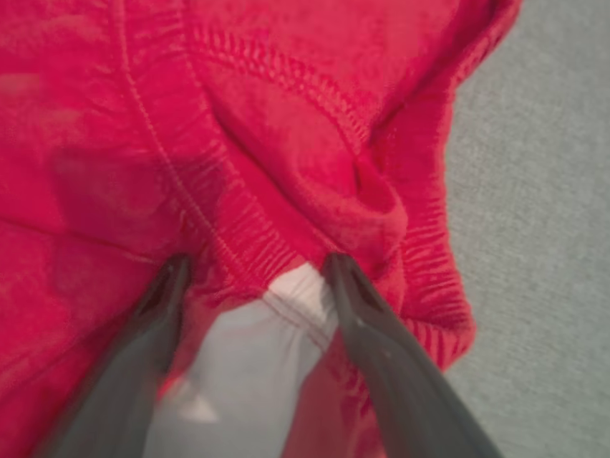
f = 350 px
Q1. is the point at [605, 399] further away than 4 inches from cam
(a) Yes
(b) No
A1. a

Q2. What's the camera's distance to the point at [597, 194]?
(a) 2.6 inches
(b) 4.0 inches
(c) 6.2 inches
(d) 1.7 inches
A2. c

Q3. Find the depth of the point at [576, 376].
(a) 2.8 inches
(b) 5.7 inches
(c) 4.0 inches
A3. b

